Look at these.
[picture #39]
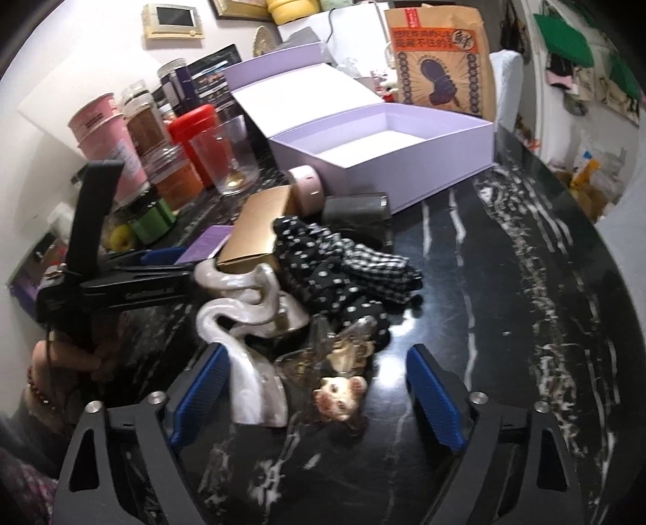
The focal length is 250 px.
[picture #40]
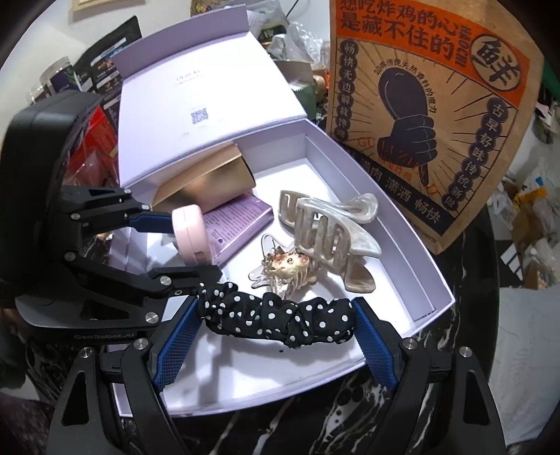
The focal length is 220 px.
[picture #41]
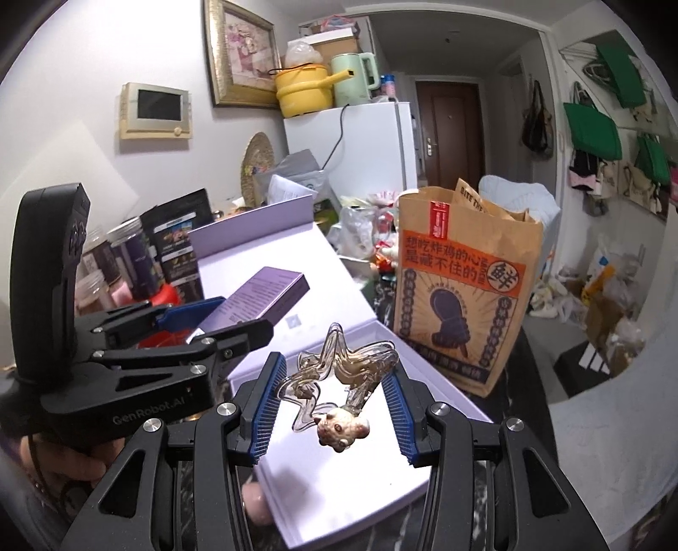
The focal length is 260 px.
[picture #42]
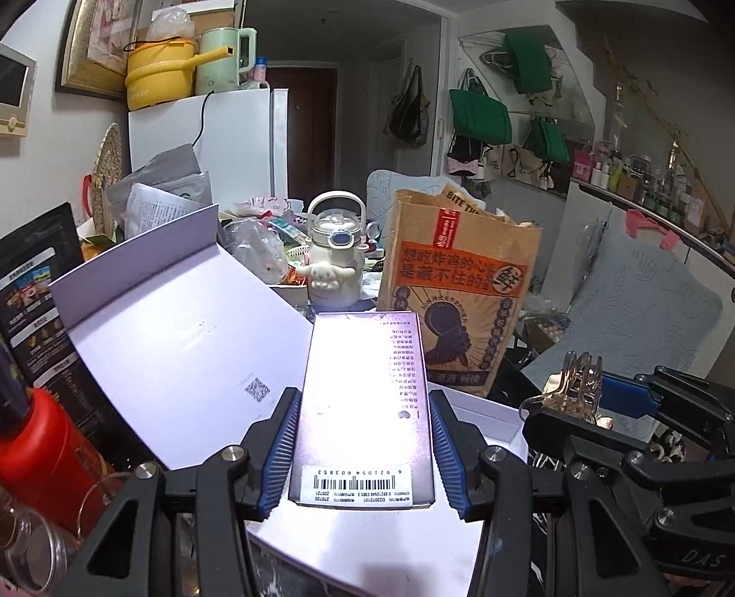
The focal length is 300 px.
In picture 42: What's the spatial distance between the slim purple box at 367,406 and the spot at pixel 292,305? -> 30 cm
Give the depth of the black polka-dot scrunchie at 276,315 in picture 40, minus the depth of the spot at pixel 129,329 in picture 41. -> -3 cm
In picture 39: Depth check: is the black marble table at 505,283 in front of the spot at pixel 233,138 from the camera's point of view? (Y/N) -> Y
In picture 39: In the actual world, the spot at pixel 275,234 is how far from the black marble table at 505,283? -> 16 cm
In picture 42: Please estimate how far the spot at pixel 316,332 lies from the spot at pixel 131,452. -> 31 cm
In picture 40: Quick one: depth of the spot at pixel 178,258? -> 20 cm
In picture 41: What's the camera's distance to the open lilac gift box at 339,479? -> 23 cm
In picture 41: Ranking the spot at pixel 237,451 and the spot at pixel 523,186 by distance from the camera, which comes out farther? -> The spot at pixel 523,186
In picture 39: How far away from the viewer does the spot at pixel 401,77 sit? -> 29 cm
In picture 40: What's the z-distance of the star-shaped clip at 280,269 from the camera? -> 13 cm
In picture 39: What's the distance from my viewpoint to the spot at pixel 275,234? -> 16 cm
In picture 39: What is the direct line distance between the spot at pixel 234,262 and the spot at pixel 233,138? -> 23 cm
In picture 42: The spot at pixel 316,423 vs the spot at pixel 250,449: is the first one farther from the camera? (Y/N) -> Y
